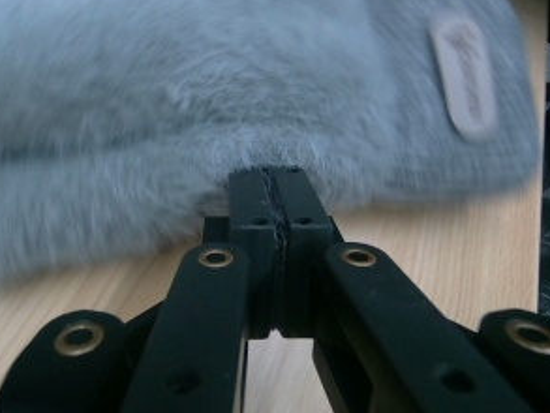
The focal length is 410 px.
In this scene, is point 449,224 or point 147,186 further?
point 449,224

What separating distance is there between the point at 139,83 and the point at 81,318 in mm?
63

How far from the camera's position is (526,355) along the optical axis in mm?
60

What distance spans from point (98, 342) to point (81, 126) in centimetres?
5.1

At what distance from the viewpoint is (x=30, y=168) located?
0.277ft

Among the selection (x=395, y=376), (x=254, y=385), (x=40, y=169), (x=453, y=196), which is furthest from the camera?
(x=453, y=196)

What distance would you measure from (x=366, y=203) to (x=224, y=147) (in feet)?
0.169

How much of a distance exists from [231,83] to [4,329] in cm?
8.0

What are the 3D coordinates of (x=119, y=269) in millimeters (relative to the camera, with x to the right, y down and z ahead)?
(-36, 14, 90)

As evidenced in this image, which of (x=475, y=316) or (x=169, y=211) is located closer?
(x=169, y=211)

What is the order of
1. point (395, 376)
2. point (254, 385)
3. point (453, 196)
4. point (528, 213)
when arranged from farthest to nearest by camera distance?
point (528, 213)
point (453, 196)
point (254, 385)
point (395, 376)

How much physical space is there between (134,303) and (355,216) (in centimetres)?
7.0

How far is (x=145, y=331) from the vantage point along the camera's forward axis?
67 mm

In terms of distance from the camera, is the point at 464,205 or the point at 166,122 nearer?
the point at 166,122

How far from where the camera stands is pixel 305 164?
10.7 centimetres

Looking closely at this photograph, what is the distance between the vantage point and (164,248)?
95mm

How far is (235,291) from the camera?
0.217 feet

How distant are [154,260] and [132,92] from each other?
1.69 inches

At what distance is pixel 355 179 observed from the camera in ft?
0.378

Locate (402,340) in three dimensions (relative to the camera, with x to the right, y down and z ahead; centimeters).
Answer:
(1.7, 1.8, 5.7)

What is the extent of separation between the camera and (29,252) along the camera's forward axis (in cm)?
8.0

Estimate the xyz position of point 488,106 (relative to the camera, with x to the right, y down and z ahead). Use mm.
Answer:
(71, -34, 143)

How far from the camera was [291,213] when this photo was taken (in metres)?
0.086
